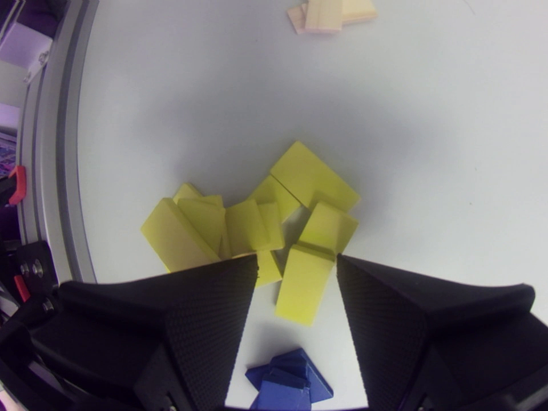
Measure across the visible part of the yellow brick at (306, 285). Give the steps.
Real span ~ 2.1 cm
Opposite edges: (283, 278), (324, 292)
Apparent span = sqrt((324 - 283)**2 + (292 - 278)**2) = 43 px
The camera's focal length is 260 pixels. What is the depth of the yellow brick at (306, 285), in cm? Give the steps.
Depth = focal length * real span / apparent span = 260 * 2.1 / 43 = 12.7 cm
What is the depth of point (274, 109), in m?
0.13
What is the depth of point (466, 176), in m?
0.12
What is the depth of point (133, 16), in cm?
15.0
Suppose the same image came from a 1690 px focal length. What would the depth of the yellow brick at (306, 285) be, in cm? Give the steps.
Depth = focal length * real span / apparent span = 1690 * 2.1 / 43 = 82.5 cm
